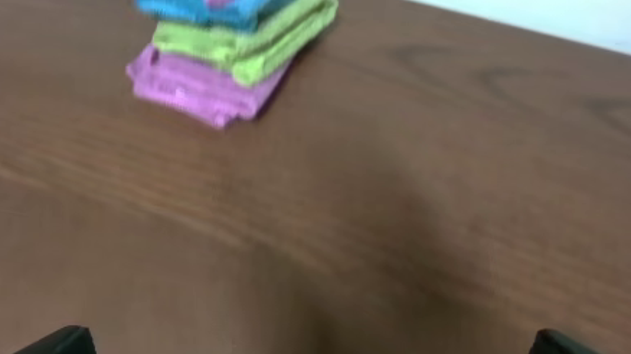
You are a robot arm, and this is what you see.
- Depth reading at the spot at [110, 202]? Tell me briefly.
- Approximately 34.5 cm.
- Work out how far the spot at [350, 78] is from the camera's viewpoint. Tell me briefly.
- Somewhere near 45.1 cm.
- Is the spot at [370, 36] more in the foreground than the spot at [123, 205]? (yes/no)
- No.
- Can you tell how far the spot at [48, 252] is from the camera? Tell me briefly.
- 31.7 cm or so.
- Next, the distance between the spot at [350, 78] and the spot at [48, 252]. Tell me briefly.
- Best guess: 29.5 cm.
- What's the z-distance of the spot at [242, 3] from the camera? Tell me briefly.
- Depth: 36.2 cm.
